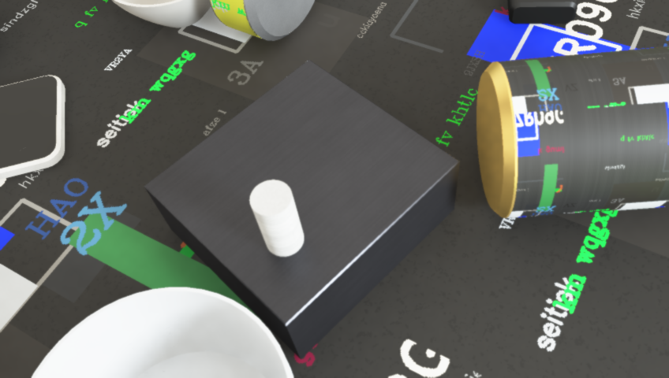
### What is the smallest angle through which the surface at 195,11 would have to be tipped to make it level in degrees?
56 degrees

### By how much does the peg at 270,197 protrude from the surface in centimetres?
3.4 centimetres

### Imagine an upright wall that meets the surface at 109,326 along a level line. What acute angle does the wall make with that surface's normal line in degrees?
88 degrees

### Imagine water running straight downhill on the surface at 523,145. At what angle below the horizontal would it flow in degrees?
43 degrees

